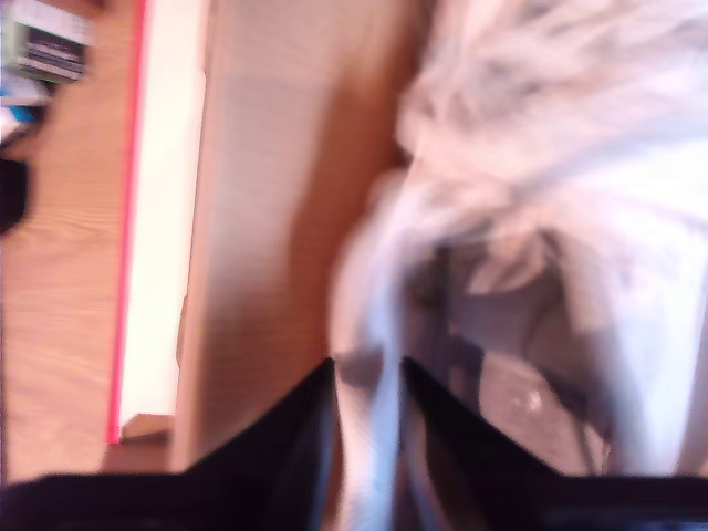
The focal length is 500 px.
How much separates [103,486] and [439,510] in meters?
0.06

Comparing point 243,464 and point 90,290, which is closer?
point 243,464

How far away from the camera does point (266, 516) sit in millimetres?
71

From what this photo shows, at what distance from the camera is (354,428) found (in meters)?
0.13

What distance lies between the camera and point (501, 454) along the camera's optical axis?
0.08m

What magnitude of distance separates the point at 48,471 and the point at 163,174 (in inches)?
11.28

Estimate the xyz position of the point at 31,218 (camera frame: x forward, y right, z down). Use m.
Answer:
(0.461, -0.300, -0.043)

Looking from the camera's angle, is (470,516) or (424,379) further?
(424,379)

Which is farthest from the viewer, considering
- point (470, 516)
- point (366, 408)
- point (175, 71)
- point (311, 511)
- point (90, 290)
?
point (90, 290)

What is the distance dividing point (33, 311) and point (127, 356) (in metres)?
0.21

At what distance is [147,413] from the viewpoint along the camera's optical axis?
30.1cm

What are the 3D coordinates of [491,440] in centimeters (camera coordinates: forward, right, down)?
(8.8, 2.3, 3.1)

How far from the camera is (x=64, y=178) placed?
0.44 meters

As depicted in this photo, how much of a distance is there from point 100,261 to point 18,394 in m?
0.18

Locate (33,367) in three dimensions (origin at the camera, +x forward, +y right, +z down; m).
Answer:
(0.436, -0.281, 0.088)

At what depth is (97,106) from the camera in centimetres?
41.8

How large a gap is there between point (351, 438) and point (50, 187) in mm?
435

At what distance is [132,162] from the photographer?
296 millimetres

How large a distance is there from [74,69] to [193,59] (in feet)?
0.63

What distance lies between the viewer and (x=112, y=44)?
40.7 centimetres

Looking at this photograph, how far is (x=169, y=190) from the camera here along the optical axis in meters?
0.30

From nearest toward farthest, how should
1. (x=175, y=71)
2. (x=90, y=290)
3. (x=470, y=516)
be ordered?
1. (x=470, y=516)
2. (x=175, y=71)
3. (x=90, y=290)

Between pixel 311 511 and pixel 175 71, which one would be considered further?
pixel 175 71
